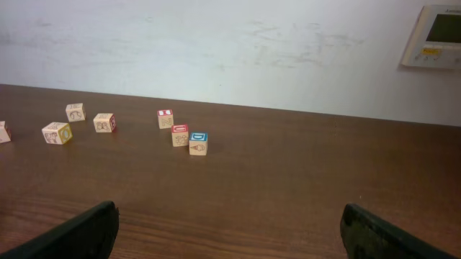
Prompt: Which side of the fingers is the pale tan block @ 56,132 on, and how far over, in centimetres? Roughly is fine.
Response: left: 31 centimetres

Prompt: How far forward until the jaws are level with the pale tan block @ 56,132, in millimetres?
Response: 302 millimetres

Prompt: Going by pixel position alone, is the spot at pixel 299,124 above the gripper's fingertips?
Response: yes

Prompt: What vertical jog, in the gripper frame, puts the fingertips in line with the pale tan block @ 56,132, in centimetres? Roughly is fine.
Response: down: 11 centimetres

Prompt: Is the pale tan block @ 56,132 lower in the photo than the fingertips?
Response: no

